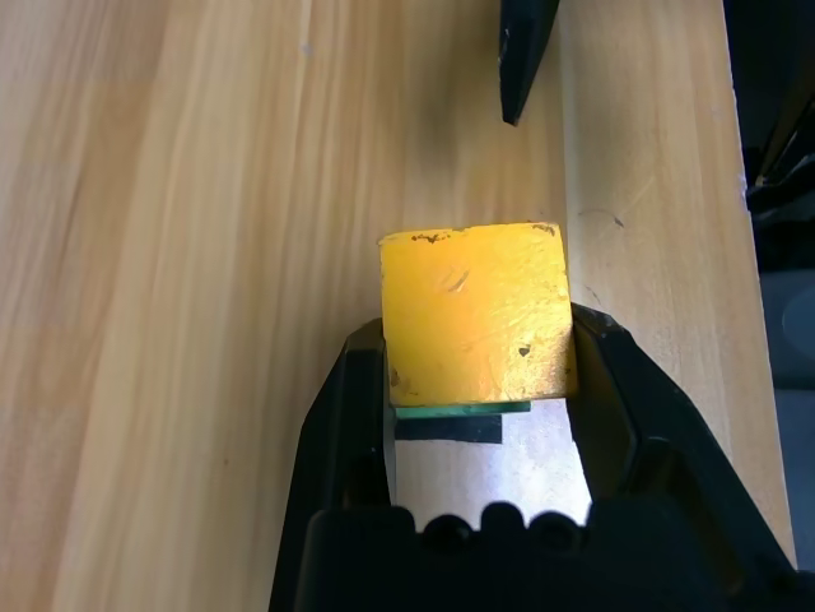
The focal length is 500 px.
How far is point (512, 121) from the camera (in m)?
0.167
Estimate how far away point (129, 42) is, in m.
0.274
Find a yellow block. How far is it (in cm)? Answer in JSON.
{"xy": [476, 306], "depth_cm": 11.0}
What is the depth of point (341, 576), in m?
0.057
